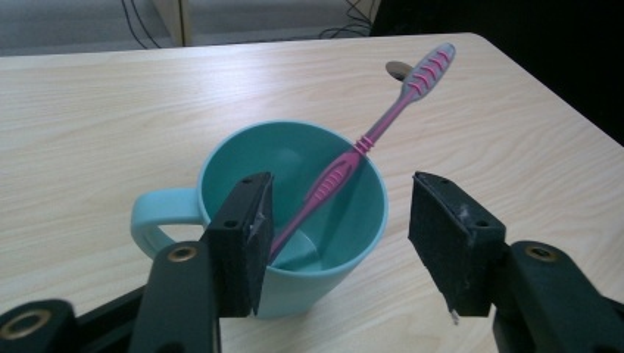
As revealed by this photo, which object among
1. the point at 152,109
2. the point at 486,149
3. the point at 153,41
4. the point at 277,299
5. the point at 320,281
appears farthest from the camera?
the point at 153,41

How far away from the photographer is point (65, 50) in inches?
49.57

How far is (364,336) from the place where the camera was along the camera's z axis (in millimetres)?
210

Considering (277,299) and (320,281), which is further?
(277,299)

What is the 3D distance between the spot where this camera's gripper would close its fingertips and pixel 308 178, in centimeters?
8.6

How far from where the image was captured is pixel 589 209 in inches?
13.45

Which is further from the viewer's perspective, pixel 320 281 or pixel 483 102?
pixel 483 102

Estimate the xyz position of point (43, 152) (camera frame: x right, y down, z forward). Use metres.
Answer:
(-0.203, -0.019, 0.239)

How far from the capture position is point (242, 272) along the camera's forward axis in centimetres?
7.3

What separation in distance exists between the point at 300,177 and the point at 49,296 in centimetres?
16.2

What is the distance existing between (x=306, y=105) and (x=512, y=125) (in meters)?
0.273

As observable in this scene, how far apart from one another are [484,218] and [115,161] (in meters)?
0.263

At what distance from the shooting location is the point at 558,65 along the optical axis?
920 millimetres

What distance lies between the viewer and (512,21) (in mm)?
1031

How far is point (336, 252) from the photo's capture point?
20.8 cm

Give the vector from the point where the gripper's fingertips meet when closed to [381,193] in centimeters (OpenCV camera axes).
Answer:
(2.4, 0.1, 4.2)

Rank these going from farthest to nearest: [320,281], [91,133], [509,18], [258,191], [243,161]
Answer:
[509,18]
[91,133]
[243,161]
[320,281]
[258,191]

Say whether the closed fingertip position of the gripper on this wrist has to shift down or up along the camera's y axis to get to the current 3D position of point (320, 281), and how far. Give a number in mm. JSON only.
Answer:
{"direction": "down", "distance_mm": 35}

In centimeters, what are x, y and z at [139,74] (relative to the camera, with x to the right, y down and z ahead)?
(-17.1, -10.1, 31.4)

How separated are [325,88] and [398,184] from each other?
14.3 centimetres

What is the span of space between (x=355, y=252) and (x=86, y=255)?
6.75 inches

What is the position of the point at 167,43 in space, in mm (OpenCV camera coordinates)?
(-645, -593, 1411)

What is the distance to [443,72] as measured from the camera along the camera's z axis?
146 millimetres

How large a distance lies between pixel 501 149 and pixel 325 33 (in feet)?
5.471

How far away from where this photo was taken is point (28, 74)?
0.282m

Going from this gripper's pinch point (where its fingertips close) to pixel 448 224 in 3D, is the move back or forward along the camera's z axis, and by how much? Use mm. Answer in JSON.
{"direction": "back", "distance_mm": 36}

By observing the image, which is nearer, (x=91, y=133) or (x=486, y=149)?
(x=91, y=133)
